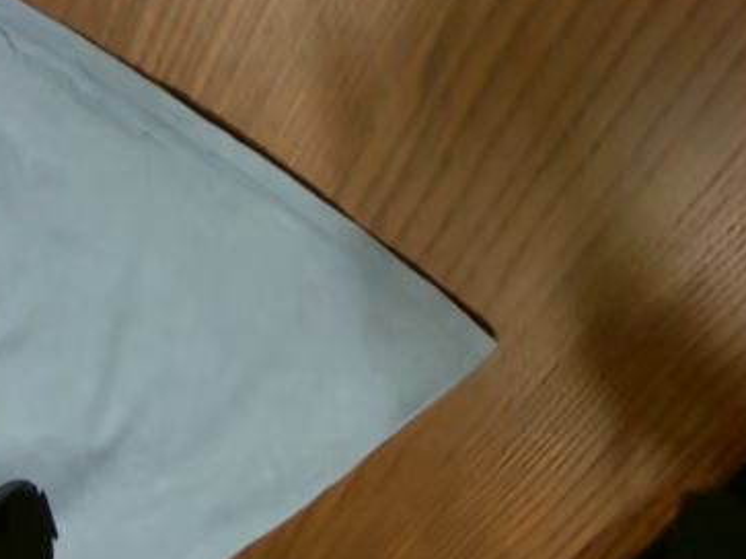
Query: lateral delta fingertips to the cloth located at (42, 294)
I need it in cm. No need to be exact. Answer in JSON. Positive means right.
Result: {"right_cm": -13}
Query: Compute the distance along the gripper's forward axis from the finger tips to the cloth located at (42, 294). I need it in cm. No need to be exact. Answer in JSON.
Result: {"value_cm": 17}
